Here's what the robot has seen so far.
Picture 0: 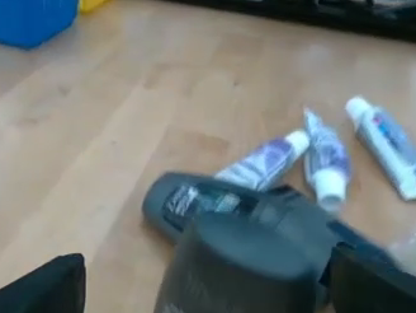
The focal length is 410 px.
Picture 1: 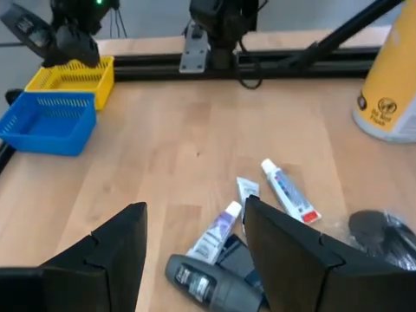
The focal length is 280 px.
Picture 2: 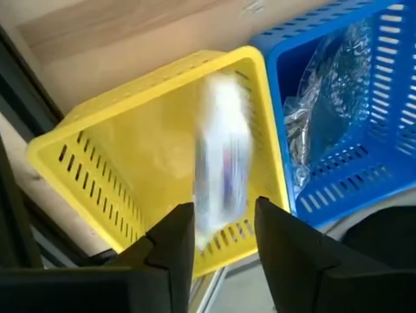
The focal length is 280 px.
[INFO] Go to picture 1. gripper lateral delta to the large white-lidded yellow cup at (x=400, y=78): Right 283 millimeters
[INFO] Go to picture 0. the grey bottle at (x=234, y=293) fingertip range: 24 millimeters
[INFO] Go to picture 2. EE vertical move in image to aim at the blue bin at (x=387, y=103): Up
